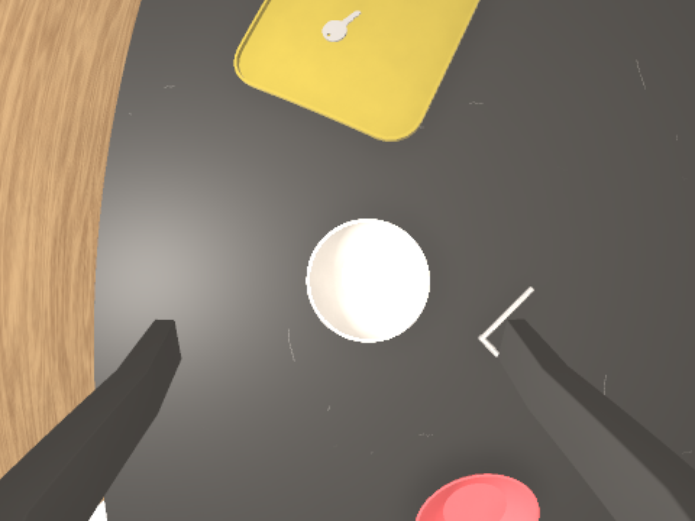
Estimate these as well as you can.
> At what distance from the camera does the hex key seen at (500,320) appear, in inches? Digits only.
15.4
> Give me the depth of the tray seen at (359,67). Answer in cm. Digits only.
39.9
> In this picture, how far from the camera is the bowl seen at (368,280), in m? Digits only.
0.409
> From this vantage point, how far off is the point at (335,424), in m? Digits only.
0.427
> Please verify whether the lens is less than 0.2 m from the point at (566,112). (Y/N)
N
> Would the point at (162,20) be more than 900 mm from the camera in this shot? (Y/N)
N
